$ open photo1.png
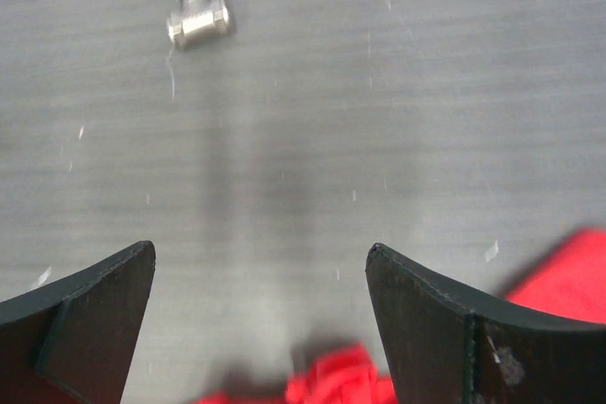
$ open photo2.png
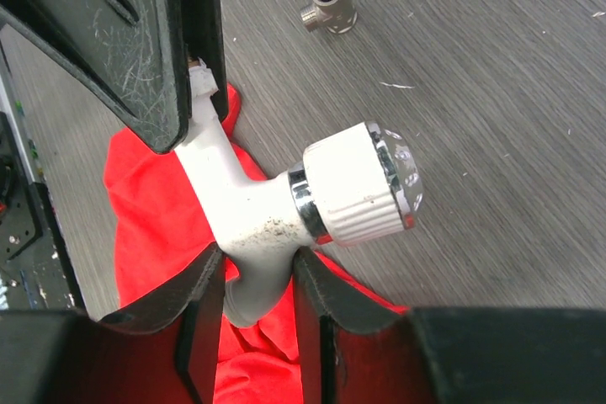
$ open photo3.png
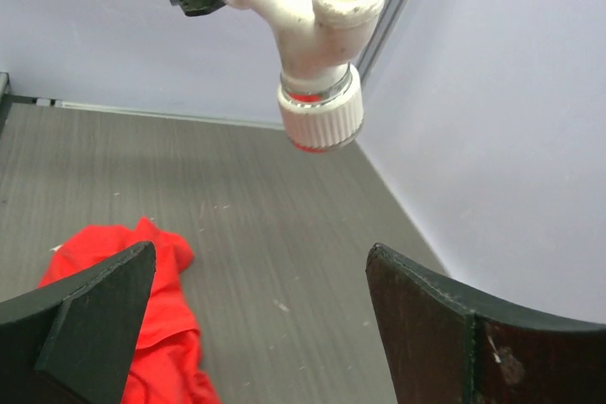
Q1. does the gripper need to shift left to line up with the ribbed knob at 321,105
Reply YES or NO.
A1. NO

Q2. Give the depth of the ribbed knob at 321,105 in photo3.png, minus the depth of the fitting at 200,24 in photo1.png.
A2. -4.8 inches

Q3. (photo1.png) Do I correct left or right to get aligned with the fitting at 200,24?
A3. left

